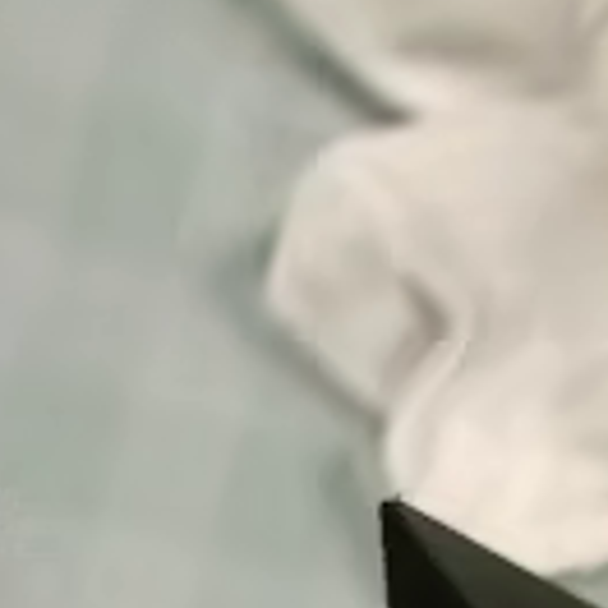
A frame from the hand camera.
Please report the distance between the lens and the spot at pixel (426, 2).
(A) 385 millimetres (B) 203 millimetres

A

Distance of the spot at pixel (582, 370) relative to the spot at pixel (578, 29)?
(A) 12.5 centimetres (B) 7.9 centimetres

A

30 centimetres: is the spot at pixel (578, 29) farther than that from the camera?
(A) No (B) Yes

B

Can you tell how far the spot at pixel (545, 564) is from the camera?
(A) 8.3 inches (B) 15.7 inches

B

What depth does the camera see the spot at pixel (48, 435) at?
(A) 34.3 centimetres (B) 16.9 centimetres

A

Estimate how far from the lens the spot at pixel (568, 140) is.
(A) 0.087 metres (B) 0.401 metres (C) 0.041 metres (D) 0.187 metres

B

